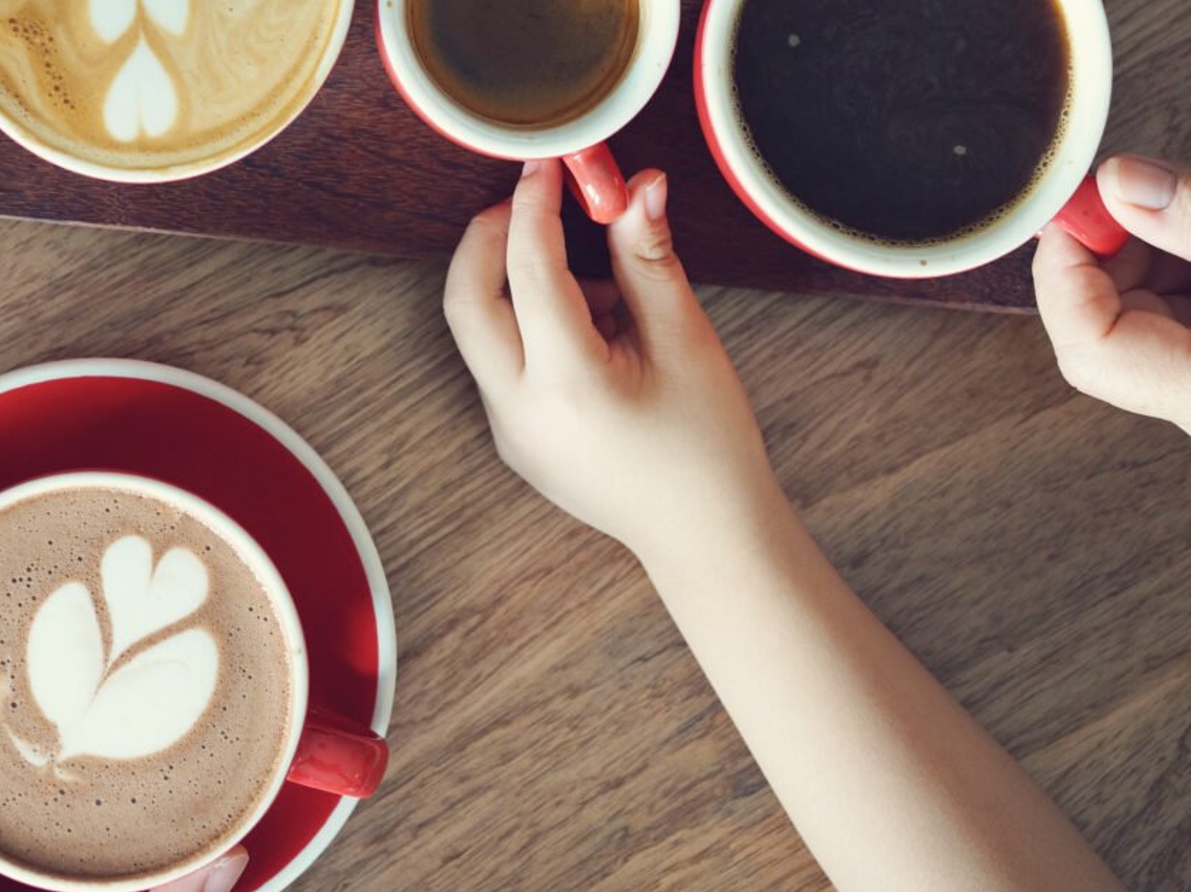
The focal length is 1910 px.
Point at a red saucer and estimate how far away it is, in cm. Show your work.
Location: (189, 461)
Endpoints: (59, 366), (296, 874)
Size in the image = sqrt((296 - 59)^2 + (874 - 366)^2) = 561 px
Real size: about 14.9 cm
Distance from the camera = focal length * real size / size in the image = 1910 * 14.9 / 561 = 50.7 cm
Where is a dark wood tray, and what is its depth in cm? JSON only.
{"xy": [360, 113], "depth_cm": 49.7}
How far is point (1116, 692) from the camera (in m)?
0.537
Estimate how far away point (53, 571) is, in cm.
47.7
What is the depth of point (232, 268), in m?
0.522
